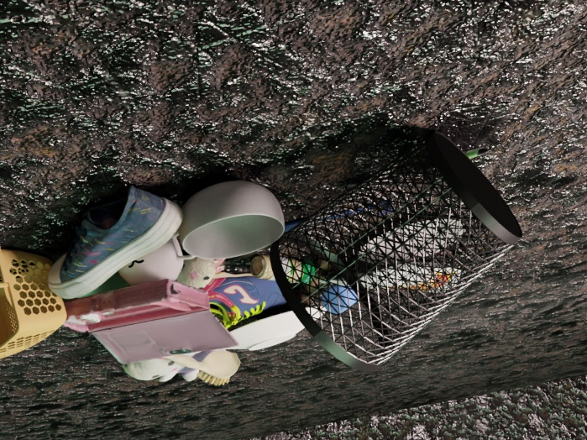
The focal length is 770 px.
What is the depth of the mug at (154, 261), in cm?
104.1
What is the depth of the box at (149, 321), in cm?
109.5
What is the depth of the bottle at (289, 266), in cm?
123.4
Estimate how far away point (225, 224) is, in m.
0.939
